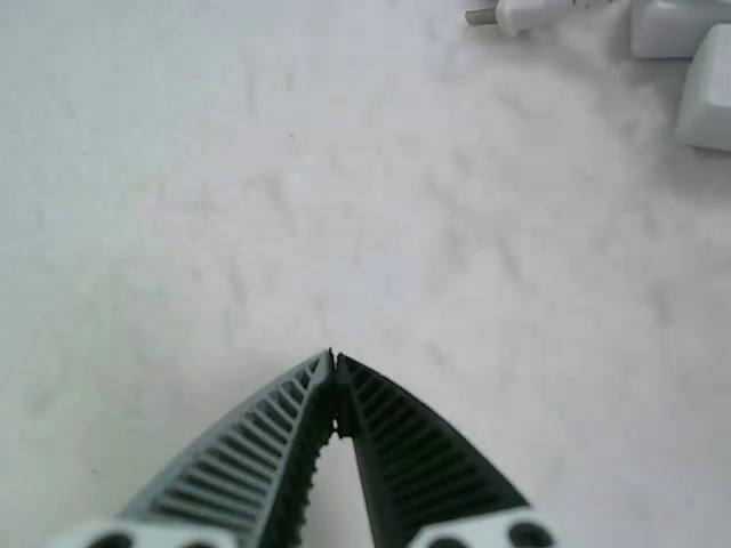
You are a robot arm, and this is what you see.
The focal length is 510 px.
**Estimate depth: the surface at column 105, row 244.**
193 mm

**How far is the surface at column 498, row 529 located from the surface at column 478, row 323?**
82 mm

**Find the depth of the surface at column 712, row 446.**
128 mm

